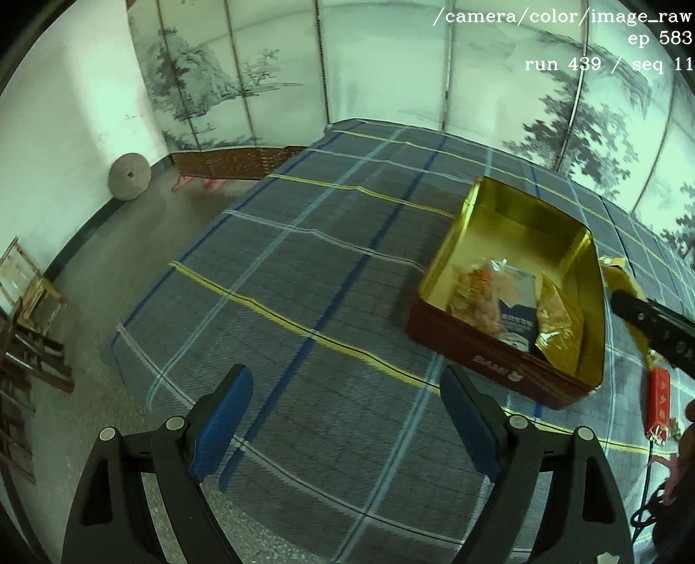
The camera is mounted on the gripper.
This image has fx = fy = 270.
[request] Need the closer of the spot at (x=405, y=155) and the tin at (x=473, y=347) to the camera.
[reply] tin at (x=473, y=347)
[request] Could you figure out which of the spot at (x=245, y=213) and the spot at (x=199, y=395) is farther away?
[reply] spot at (x=245, y=213)
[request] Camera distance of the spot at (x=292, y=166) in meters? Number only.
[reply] 0.418
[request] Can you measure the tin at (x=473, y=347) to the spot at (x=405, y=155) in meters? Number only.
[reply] 0.387
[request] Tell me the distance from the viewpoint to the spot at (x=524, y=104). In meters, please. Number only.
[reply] 0.612
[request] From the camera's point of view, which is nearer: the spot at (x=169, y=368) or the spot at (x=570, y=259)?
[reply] spot at (x=169, y=368)
